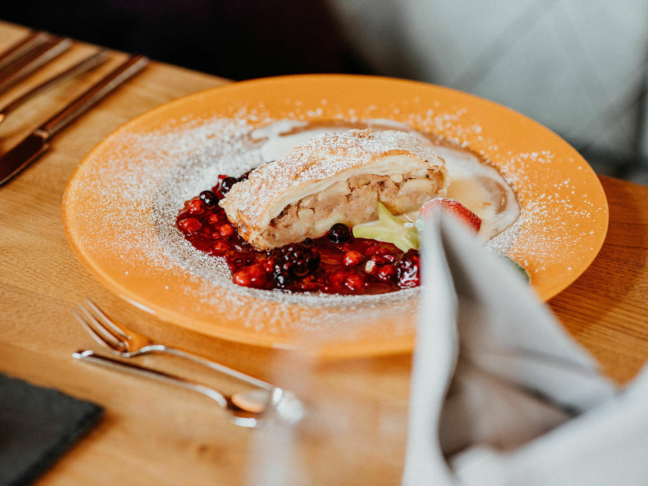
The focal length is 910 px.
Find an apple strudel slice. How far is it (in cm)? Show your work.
Position in the image: (334, 186)
Edge pixels: (227, 215), (441, 159)
Apparent span = √((441 − 227)² + (215 − 159)²) = 221 px
Real span ≈ 12.6 cm
Depth = focal length × real span ÷ apparent span = 910 × 12.6 ÷ 221 = 51.9 cm
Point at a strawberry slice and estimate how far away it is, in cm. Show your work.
Position in the image: (452, 210)
Edge pixels: (425, 203), (481, 220)
Apparent span = √((481 − 425)² + (220 − 203)²) = 59 px
Real span ≈ 3.2 cm
Depth = focal length × real span ÷ apparent span = 910 × 3.2 ÷ 59 = 49.4 cm
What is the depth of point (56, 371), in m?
0.40
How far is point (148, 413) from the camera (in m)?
0.39
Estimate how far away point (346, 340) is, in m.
0.40
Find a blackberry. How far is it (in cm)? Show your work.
Position in the image: (294, 262)
Edge pixels: (272, 276), (316, 248)
Apparent span = √((316 − 272)² + (276 − 248)²) = 52 px
Real span ≈ 2.6 cm
Depth = focal length × real span ÷ apparent span = 910 × 2.6 ÷ 52 = 45.5 cm
